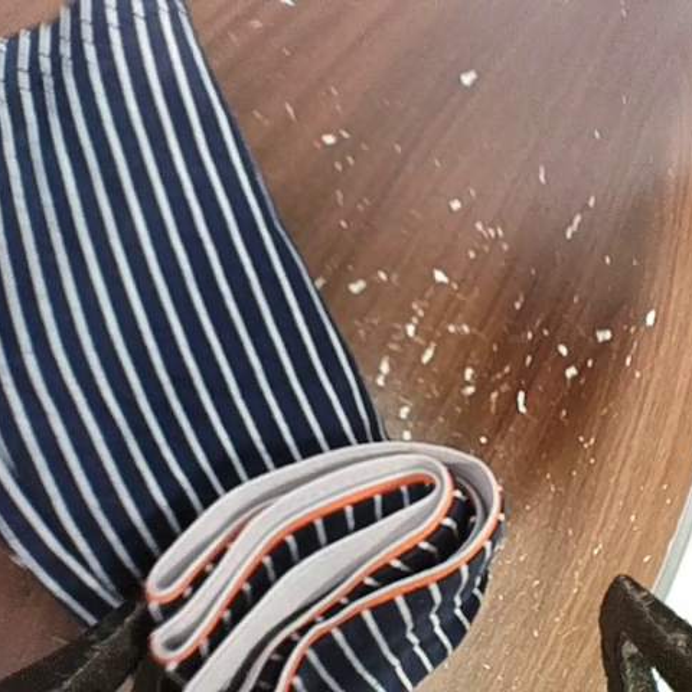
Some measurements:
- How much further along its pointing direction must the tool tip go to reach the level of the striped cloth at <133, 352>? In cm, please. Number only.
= 2.1
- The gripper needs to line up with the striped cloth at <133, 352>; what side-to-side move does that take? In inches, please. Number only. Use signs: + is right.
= -2.2
